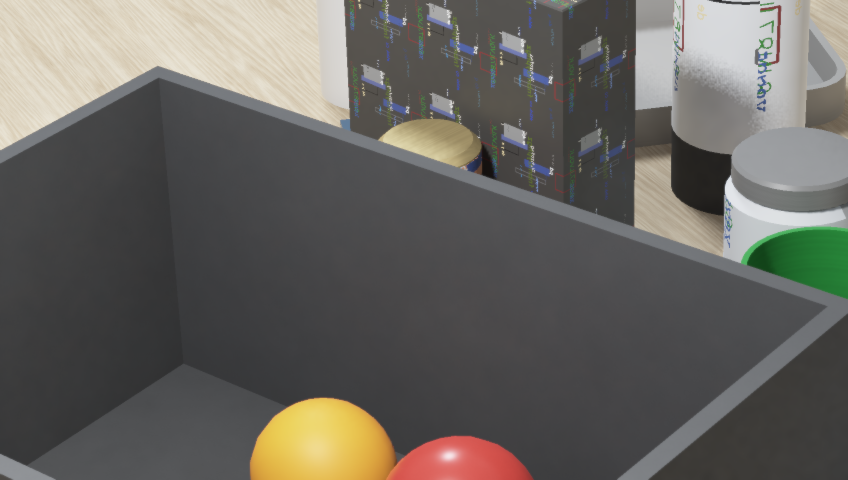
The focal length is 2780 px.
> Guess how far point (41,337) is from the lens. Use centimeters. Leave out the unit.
136
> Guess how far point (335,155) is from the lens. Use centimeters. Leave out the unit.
132
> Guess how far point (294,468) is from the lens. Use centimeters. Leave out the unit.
127
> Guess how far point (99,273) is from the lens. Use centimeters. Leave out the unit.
138
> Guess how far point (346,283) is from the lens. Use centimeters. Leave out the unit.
135
